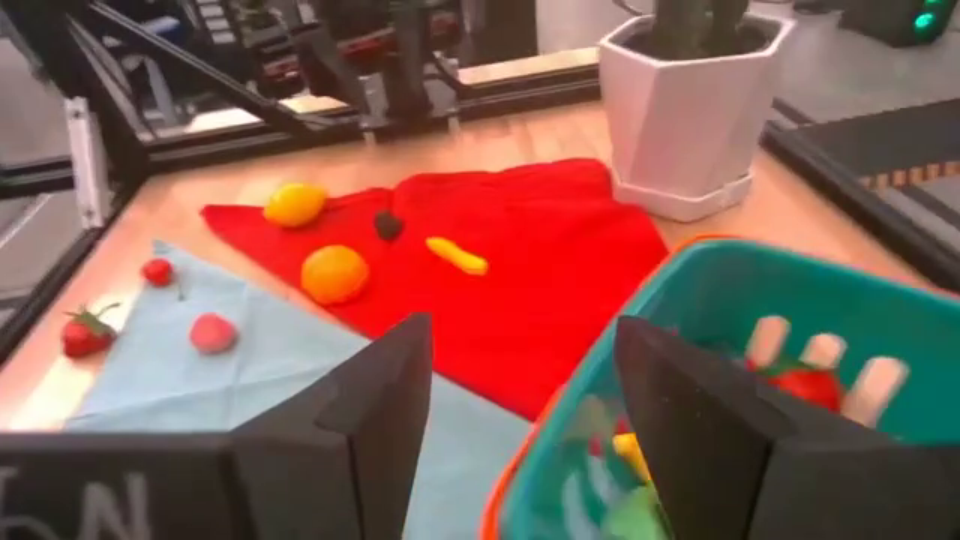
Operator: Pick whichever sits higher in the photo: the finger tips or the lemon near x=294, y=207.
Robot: the lemon near x=294, y=207
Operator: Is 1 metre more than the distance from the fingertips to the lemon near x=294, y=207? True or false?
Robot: true
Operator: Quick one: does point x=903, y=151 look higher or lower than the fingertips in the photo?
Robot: higher
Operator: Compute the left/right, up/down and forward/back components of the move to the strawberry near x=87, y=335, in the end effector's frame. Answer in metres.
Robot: left 0.320 metres / down 0.129 metres / forward 0.242 metres
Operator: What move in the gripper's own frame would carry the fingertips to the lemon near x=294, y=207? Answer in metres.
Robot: left 0.189 metres / down 0.057 metres / forward 0.366 metres
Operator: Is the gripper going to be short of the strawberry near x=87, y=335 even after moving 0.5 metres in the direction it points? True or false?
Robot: false
